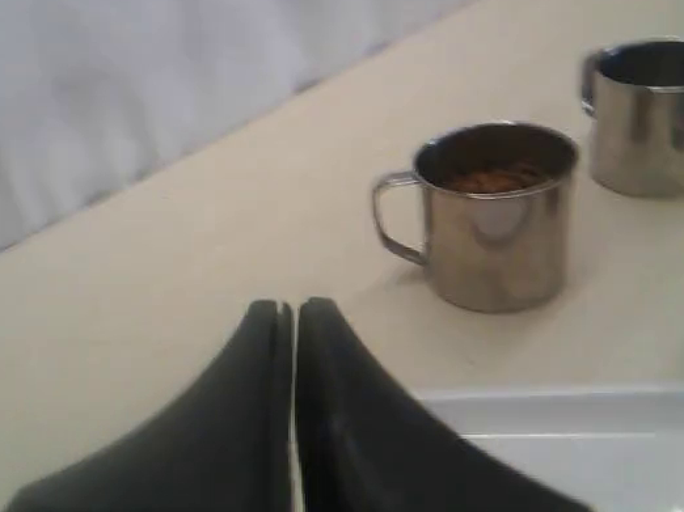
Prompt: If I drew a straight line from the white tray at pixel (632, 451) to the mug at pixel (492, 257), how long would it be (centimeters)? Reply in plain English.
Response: The estimated distance from the mug at pixel (492, 257) to the white tray at pixel (632, 451) is 11.2cm.

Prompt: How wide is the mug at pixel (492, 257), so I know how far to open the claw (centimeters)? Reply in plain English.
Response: From the image, the width of the mug at pixel (492, 257) is estimated at 10.8cm.

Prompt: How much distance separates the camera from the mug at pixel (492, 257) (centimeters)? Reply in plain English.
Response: The camera sees the mug at pixel (492, 257) at a depth of 35.5cm.

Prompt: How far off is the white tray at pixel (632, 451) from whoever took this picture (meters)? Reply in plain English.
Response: The z-distance from the camera to the white tray at pixel (632, 451) is 0.284m.

